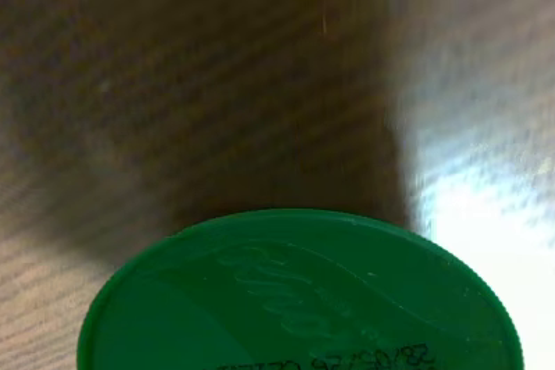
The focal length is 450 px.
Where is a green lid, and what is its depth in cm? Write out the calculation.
Location: (302, 366)
Opposite edges: (78, 353), (519, 353)
Span in the image = 519 - 78 = 441 px
Real span ~ 6.7 cm
Distance from the camera = focal length * real span / span in the image = 450 * 6.7 / 441 = 6.8 cm
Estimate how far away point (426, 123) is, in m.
0.09
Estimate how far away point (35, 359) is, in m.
0.13
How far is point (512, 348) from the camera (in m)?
0.07
